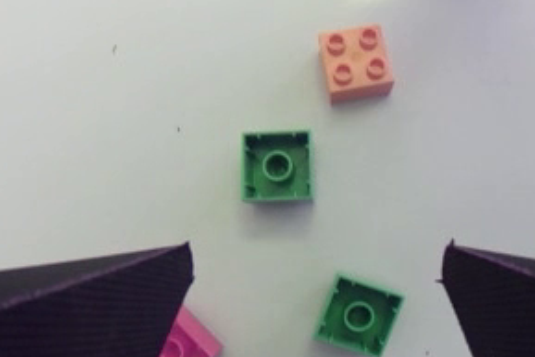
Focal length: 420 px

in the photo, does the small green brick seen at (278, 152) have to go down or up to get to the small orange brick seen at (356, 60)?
Up.

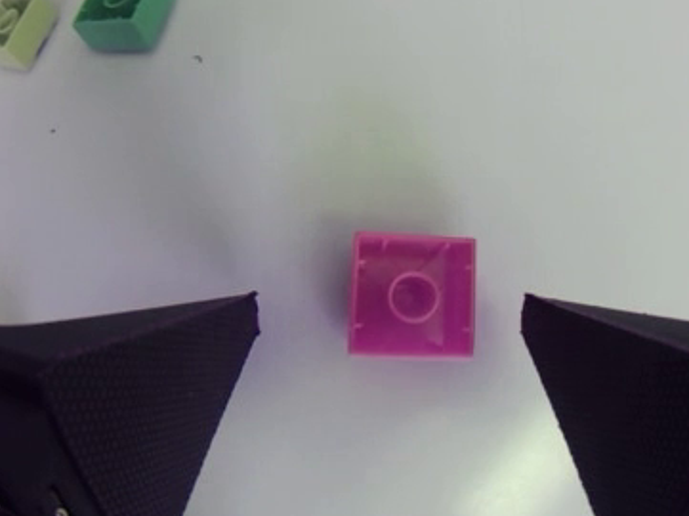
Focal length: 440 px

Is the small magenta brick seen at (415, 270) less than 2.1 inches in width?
Yes.

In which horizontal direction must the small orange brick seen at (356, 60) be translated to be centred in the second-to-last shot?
Left.

